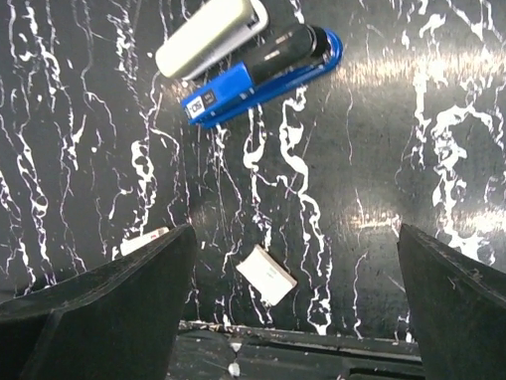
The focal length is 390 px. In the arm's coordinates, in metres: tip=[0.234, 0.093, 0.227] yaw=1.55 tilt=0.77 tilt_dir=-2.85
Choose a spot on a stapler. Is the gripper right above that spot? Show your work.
Stapler: pixel (306, 50)
Where the gripper would land: (366, 172)
Offset right in the image ≈ -0.038 m
Offset up in the image ≈ 0.097 m
Image right, in the arm's axes = (cos(yaw), sin(yaw)) = (cos(1.55), sin(1.55)) = (0.021, 1.000)
Image up, in the arm's axes = (-sin(yaw), cos(yaw)) = (-1.000, 0.021)
Move = offset right × image right + offset up × image up = -0.038 × (0.021, 1.000) + 0.097 × (-1.000, 0.021) = (-0.098, -0.036) m
Target = tip + move = (0.234, 0.093) + (-0.098, -0.036) = (0.136, 0.057) m
Length of the move = √((-0.098)² + (-0.036)²) = 0.104 m
Lined up (within 0.02 m)? 0.104 ≥ 0.02, so no
